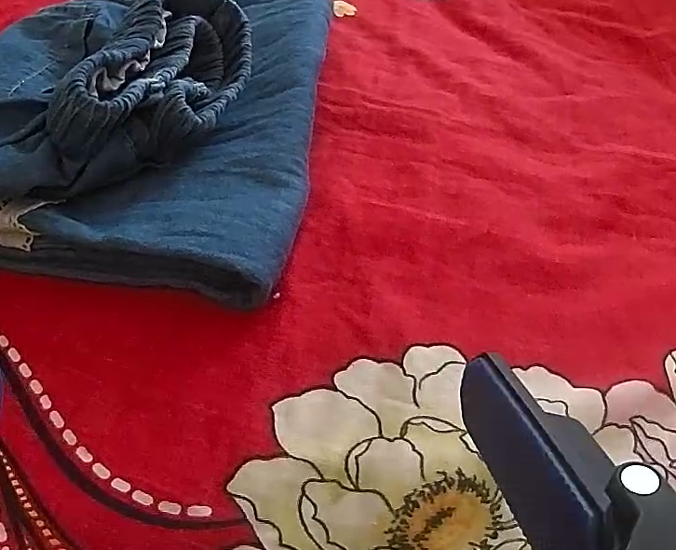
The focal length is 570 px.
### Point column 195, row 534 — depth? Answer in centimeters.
15.0

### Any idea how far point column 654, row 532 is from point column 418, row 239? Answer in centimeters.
16.8

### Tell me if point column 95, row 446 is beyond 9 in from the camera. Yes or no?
No.

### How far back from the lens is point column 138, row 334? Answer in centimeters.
19.5

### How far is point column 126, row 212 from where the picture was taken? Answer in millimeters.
211

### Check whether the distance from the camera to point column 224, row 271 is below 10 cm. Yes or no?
No.

